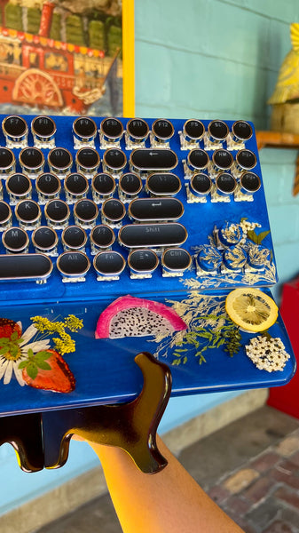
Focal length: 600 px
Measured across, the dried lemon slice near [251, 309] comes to 4 cm.
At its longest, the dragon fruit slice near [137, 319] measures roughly 6 cm.
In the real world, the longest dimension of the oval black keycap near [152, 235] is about 5 cm.
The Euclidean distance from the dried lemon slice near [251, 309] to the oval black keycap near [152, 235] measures 9 cm.
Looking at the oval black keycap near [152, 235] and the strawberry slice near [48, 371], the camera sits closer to the strawberry slice.
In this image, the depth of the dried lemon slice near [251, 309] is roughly 42 cm.
